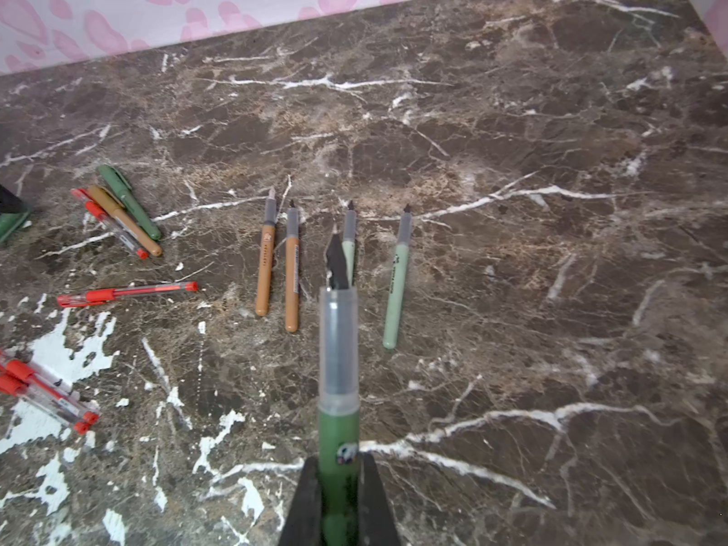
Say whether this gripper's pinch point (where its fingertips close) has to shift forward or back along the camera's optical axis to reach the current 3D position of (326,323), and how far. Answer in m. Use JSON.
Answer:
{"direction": "back", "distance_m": 0.017}

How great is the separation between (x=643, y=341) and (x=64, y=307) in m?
0.498

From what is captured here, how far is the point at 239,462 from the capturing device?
0.220 metres

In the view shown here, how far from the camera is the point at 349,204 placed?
289 millimetres

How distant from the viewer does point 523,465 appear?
20.9cm

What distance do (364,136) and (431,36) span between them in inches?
6.25

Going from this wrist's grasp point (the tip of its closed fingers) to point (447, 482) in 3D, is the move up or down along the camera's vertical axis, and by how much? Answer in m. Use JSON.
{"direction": "down", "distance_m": 0.078}

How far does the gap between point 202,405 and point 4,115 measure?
56.5 centimetres

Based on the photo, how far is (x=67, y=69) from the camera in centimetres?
44.4

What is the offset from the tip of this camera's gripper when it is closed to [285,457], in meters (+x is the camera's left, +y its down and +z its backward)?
(0.053, 0.075, -0.125)

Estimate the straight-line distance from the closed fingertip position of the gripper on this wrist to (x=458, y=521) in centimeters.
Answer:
15.6

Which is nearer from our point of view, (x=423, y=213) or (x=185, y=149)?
(x=423, y=213)

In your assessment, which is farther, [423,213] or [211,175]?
[211,175]

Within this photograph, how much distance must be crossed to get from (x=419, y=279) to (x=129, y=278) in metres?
0.284

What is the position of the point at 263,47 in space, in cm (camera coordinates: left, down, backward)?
(13.8, -28.7, -40.5)

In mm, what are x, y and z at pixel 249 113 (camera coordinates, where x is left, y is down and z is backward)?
(140, -181, -359)

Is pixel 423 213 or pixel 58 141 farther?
pixel 58 141

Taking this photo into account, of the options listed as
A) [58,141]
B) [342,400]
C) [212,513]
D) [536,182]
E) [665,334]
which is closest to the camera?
[342,400]

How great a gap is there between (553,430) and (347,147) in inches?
11.17

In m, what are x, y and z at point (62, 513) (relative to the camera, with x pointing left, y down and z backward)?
(0.235, 0.174, -0.214)

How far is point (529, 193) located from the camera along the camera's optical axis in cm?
28.4

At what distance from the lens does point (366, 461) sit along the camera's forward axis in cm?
8.7

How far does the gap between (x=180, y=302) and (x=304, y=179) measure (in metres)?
0.166

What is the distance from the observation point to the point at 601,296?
24.6 centimetres

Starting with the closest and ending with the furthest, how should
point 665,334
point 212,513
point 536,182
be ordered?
point 212,513, point 665,334, point 536,182

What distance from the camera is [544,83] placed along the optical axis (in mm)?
329

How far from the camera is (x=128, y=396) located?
0.243 meters
